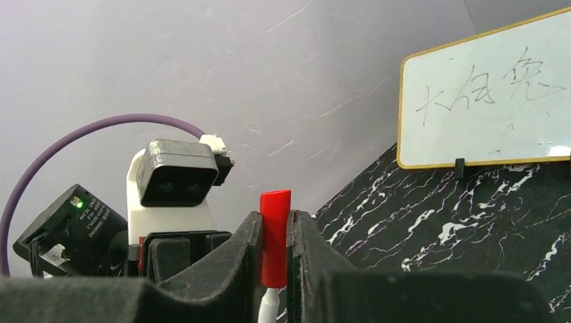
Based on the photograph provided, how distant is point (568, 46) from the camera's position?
468 millimetres

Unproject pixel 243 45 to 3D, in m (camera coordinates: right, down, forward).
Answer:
(-0.072, -0.198, 0.625)

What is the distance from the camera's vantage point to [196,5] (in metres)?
0.586

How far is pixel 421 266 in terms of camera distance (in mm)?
496

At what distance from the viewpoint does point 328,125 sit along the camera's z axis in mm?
717

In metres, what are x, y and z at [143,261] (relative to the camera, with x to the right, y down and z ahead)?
(-0.085, 0.060, 0.215)

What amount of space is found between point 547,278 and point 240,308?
44.9cm

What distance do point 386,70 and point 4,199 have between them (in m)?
0.713

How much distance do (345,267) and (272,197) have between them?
0.204ft

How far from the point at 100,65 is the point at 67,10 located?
0.083 metres

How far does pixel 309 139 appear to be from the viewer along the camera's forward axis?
0.714 m

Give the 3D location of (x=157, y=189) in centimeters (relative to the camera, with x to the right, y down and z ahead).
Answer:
(-7.9, 1.8, 22.4)

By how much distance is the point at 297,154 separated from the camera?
2.356 feet

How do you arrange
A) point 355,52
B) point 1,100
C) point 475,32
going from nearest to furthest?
1. point 1,100
2. point 355,52
3. point 475,32

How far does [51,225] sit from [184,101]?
40.4 cm

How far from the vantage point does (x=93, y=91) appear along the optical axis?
583 millimetres

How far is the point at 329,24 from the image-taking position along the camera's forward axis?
65.5cm

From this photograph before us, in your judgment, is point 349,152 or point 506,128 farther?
point 349,152

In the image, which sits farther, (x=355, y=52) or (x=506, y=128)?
(x=355, y=52)

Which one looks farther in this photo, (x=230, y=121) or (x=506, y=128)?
(x=230, y=121)

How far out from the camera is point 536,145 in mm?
476

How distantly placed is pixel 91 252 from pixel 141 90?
0.398 metres

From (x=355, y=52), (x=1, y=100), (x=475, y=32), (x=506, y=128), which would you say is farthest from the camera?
(x=475, y=32)
